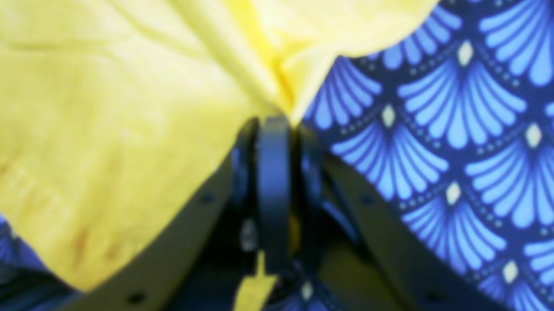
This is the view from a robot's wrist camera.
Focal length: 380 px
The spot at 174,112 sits 12.6 cm from the camera.
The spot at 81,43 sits 13.2 cm from the camera.
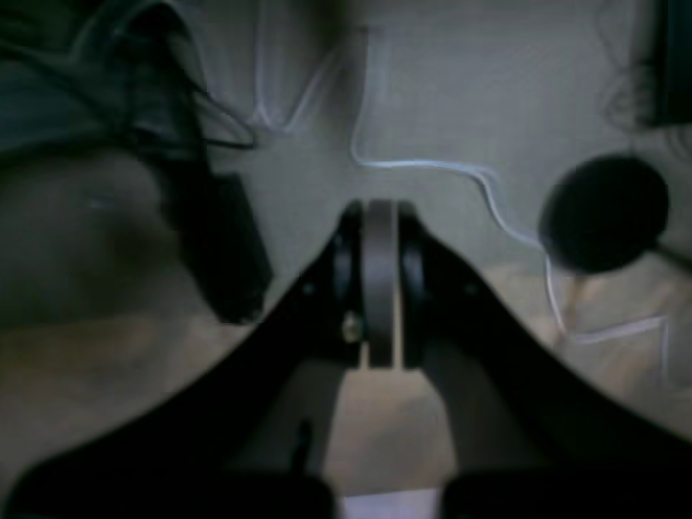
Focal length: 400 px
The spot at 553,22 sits 18.7 cm from the camera.
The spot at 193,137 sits 21.8 cm from the camera.
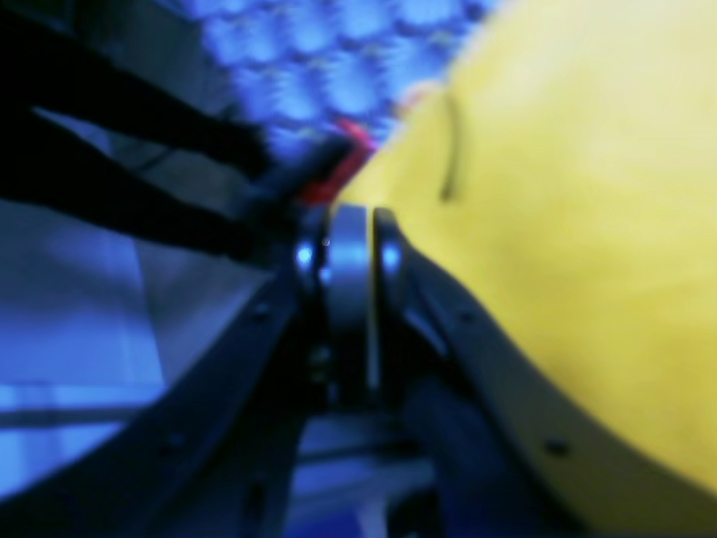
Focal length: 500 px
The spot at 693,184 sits 11.7 cm from the camera.
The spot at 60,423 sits 17.3 cm from the camera.
